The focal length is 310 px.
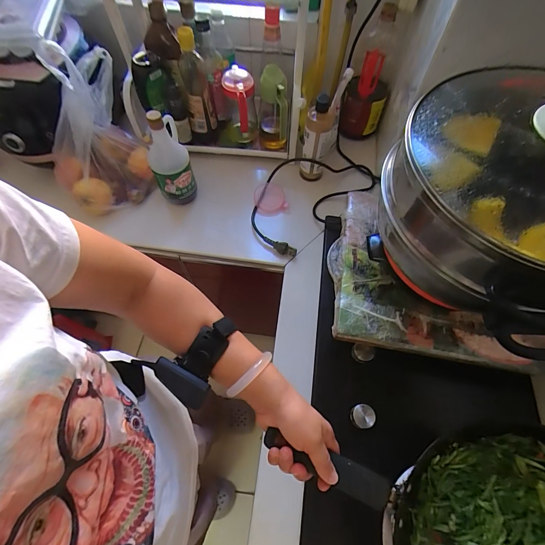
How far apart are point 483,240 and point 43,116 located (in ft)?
2.933

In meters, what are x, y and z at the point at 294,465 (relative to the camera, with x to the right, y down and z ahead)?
(0.025, 0.219, 0.346)

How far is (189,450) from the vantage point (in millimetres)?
384

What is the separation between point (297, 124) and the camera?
0.770m

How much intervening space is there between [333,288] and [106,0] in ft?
2.556

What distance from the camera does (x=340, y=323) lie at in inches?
20.51

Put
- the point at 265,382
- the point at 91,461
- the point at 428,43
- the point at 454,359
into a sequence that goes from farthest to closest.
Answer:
1. the point at 428,43
2. the point at 454,359
3. the point at 265,382
4. the point at 91,461

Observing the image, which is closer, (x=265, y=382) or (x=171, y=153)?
(x=265, y=382)

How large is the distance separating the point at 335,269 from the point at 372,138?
0.501 m

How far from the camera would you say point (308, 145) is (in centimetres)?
71.8

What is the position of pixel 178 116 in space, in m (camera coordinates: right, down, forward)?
(-0.239, -0.398, 0.777)

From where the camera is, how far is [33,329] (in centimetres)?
19.6

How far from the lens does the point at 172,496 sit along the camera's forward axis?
32.7 cm

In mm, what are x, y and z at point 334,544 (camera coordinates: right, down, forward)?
(104, 456, 512)

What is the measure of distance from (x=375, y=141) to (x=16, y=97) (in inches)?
34.39

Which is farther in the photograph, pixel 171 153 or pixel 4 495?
pixel 171 153

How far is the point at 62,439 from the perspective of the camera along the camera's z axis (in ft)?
0.613

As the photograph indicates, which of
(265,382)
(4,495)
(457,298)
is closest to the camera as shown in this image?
(4,495)

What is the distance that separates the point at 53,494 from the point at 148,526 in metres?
0.120

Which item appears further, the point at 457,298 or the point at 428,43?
the point at 428,43

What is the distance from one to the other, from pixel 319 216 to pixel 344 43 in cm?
44.9

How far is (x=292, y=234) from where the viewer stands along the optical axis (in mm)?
746

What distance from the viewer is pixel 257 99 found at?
0.898 m
